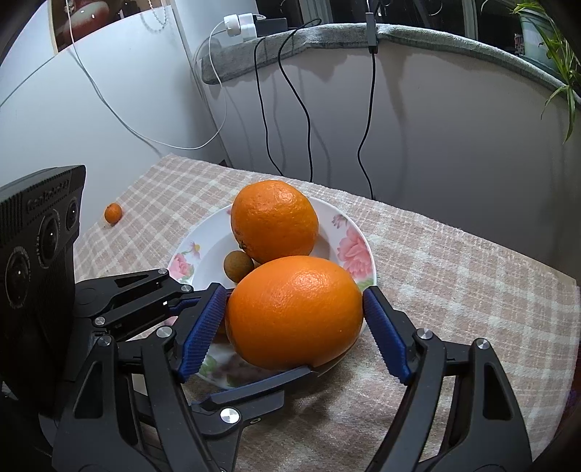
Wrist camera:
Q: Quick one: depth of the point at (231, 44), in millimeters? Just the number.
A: 374
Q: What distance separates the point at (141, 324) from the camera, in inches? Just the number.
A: 3.9
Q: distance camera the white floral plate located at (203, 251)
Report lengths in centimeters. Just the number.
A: 20.7
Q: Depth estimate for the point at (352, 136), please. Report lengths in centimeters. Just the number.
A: 37.9
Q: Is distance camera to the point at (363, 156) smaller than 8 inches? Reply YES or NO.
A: NO
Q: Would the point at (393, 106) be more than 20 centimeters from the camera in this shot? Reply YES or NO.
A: YES
